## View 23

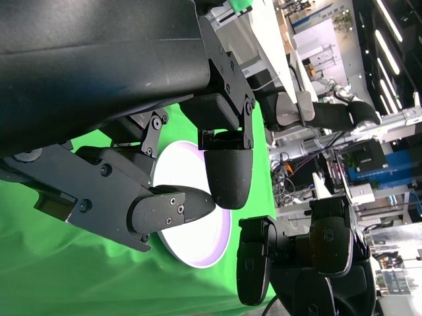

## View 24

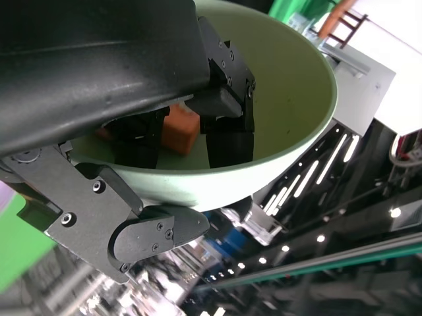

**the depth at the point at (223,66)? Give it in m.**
The distance between the lens and the point at (223,66) is 0.11 m.

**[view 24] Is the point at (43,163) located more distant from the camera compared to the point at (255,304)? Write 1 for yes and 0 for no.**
0

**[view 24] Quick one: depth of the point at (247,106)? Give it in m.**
The estimated depth of the point at (247,106) from the camera is 0.14 m.

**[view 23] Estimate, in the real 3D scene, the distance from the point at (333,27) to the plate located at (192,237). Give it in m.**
Taking depth into account, the point at (333,27) and the plate located at (192,237) are 4.98 m apart.

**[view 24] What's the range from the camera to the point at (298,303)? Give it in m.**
In camera coordinates, the point at (298,303) has a depth of 4.23 m.

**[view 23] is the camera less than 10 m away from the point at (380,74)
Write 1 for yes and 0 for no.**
1

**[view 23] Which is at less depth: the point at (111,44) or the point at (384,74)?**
Checking the point at (111,44) against the point at (384,74), the one with less depth is the point at (111,44).

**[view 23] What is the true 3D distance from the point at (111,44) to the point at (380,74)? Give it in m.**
Straight-line distance, the point at (111,44) to the point at (380,74): 5.63 m.

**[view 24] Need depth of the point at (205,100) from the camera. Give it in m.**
The distance from the camera to the point at (205,100) is 0.12 m.

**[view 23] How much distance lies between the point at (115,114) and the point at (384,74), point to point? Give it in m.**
The distance from the point at (115,114) to the point at (384,74) is 5.64 m.

